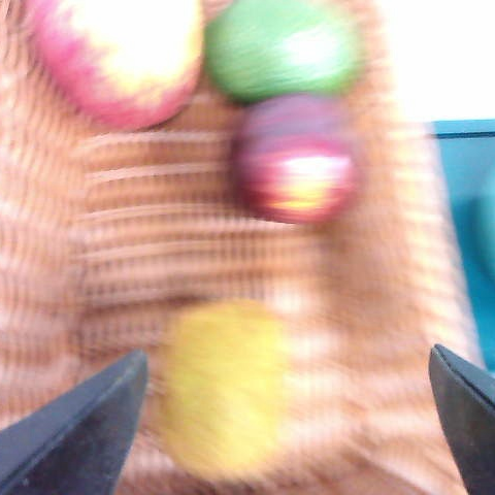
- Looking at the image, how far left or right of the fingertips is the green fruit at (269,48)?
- 0.011 meters left
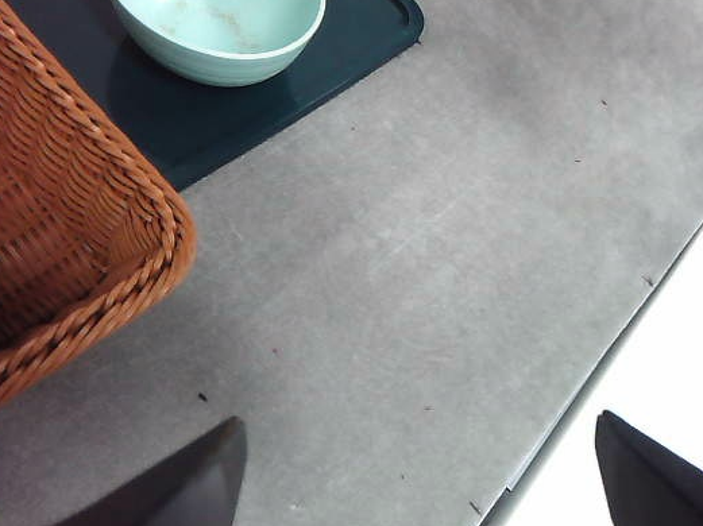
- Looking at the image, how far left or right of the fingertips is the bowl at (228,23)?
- 0.126 meters left
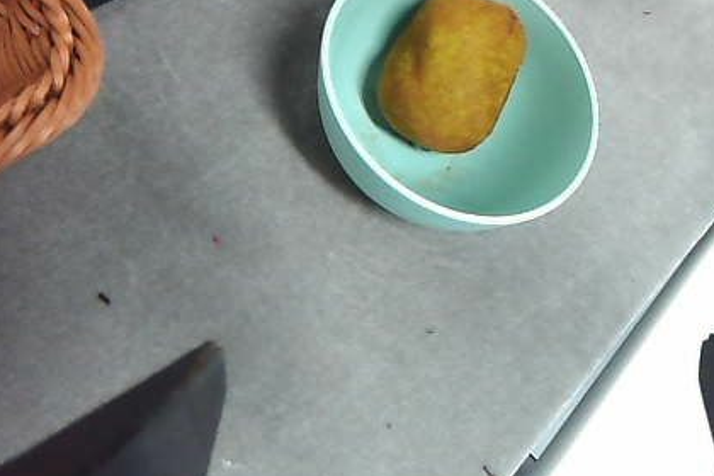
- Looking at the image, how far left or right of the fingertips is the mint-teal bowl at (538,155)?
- 0.031 meters right
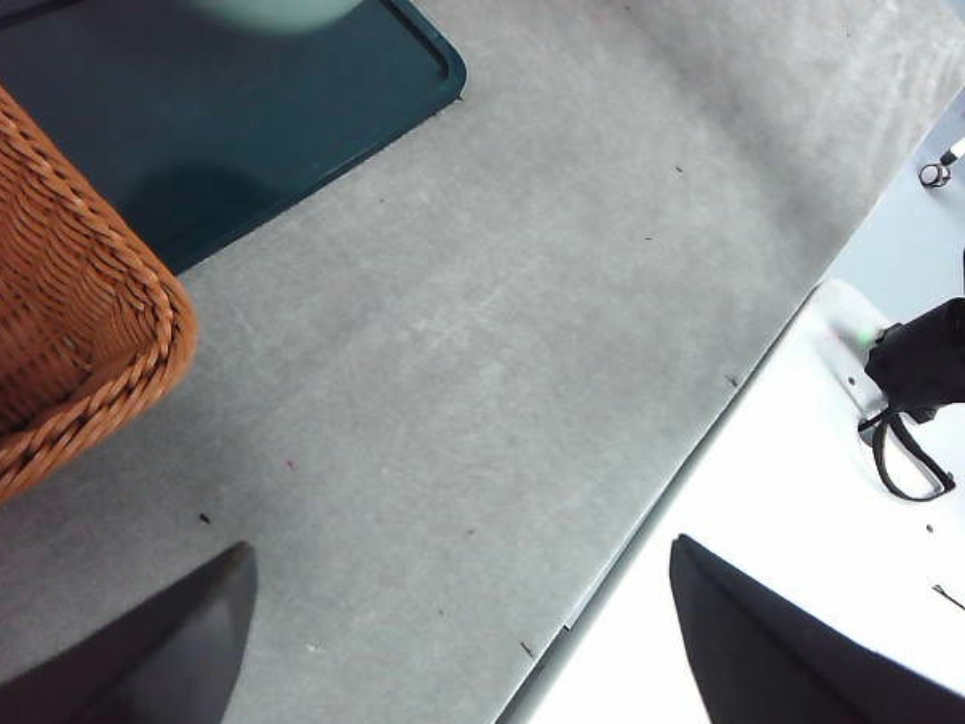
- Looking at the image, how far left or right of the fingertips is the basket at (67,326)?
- 0.167 meters left
